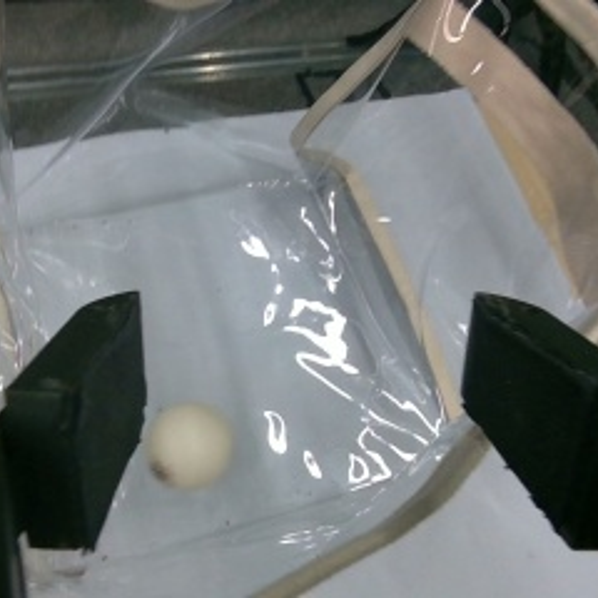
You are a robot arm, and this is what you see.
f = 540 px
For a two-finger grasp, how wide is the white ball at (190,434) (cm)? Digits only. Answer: 4.5
